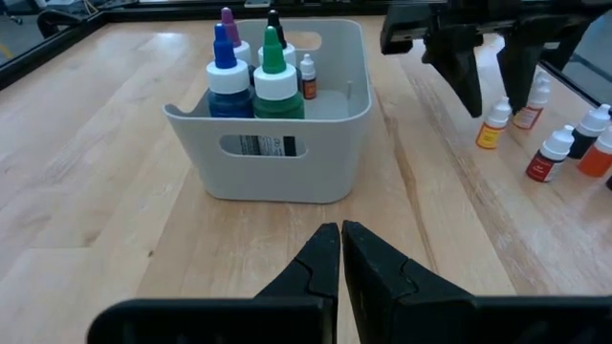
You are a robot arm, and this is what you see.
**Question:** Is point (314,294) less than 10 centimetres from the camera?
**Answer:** Yes

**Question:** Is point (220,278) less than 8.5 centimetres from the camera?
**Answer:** No

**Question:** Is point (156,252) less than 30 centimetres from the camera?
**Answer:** Yes

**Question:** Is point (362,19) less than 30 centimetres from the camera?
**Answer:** No

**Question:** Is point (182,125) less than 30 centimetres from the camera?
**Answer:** Yes

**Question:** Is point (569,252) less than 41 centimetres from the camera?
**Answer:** Yes

